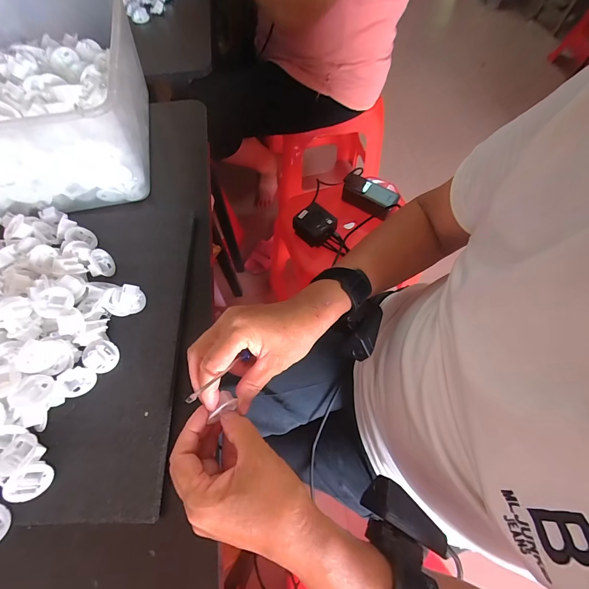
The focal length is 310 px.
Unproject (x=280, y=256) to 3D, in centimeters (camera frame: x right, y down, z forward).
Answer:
(-5.2, -13.5, 112.2)

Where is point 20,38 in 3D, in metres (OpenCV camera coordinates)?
(-0.431, -0.402, 0.491)

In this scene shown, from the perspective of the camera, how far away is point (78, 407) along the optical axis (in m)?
0.311

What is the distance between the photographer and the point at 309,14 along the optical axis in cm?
63.0

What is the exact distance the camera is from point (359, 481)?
1.378 feet

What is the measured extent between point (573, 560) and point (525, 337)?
133mm

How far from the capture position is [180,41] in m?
0.694

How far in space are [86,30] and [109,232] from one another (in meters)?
0.338

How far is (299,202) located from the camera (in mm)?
773

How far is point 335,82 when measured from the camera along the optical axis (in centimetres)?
78.8

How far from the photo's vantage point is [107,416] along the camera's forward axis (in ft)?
1.005

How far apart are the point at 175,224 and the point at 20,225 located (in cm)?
17.2

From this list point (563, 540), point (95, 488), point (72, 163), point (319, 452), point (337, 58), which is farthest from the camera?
point (337, 58)

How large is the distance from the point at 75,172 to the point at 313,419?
0.448 m

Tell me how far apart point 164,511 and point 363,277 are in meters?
0.290

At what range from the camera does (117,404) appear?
31.0 centimetres

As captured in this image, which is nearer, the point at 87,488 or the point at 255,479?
the point at 255,479

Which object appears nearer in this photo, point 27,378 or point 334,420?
point 27,378

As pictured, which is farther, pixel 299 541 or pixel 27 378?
pixel 27 378

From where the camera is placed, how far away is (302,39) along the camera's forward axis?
0.694 m

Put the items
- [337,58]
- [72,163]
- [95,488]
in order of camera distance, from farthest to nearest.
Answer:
1. [337,58]
2. [72,163]
3. [95,488]

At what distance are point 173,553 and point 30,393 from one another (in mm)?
192

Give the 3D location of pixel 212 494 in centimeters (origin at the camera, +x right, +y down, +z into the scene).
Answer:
(-5.8, 14.1, 21.9)
